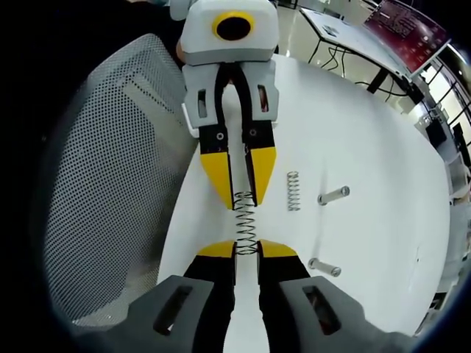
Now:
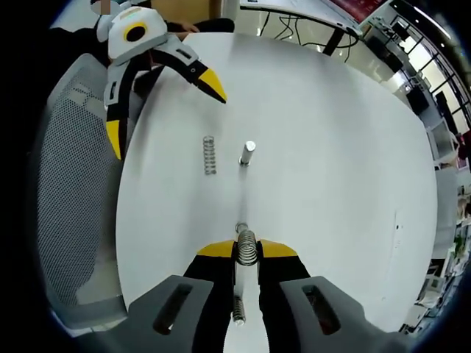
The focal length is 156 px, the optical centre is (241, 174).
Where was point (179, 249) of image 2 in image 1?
[246, 284]
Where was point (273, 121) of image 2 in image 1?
[342, 163]
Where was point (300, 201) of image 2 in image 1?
[357, 239]
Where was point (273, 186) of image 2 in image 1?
[341, 225]
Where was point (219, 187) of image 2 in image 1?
[298, 223]
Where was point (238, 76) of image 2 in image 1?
[310, 109]
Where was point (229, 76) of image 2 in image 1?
[302, 107]
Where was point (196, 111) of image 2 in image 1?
[275, 139]
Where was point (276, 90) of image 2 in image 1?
[342, 131]
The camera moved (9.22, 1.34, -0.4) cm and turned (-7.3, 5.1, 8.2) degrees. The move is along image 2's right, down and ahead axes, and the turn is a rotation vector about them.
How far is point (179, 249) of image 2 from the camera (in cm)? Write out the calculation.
Match in image 1: (246, 284)
Lens distortion: too large to triangulate
Depth ~ 17.9 cm
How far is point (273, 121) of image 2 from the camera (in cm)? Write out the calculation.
Match in image 1: (342, 163)
Lens distortion: too large to triangulate
Depth ~ 23.4 cm
